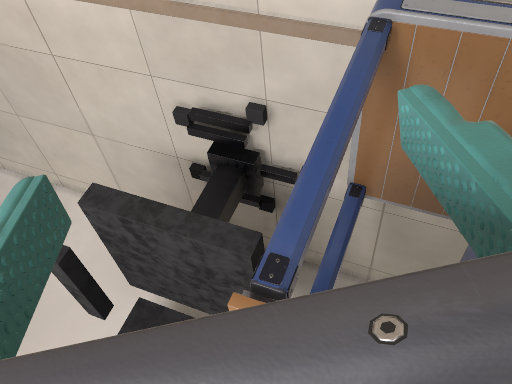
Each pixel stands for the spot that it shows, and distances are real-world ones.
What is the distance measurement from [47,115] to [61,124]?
69 millimetres

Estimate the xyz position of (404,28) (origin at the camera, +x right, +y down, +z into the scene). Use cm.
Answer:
(29.9, -32.9, 96.5)

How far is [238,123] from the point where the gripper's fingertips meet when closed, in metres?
1.420

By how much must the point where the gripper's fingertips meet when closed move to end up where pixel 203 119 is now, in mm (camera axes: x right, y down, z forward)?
(-166, -232, 1453)

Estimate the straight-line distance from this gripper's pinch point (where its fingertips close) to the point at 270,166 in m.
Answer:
1.559

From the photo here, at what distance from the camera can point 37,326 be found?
83.96 inches

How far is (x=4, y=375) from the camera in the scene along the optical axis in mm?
67

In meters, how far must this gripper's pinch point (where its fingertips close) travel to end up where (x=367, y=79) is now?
0.768

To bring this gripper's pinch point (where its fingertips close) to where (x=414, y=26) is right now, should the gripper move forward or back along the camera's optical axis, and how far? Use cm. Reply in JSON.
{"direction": "forward", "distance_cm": 80.2}

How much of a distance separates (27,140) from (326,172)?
2.054 metres

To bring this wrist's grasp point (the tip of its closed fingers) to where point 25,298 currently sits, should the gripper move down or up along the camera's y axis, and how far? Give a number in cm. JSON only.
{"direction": "down", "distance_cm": 3.8}

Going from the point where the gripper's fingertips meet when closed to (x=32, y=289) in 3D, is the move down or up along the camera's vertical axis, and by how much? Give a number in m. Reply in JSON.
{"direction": "down", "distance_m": 0.036}

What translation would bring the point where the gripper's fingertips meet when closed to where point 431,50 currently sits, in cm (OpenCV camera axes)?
(36.8, -27.9, 82.8)

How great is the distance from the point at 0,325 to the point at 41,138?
7.868 ft

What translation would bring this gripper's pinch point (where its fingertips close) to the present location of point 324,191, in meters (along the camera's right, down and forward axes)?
(0.113, 0.010, 0.571)

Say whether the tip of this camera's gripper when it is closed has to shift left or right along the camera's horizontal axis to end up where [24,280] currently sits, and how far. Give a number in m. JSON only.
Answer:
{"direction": "left", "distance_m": 0.050}

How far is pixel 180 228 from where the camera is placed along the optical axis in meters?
1.283

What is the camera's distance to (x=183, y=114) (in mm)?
1669

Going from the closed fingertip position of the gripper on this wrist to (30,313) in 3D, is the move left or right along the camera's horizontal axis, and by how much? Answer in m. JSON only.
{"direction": "left", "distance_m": 0.049}

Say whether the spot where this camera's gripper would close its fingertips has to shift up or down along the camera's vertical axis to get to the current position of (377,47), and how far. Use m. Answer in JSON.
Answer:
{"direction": "up", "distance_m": 0.265}
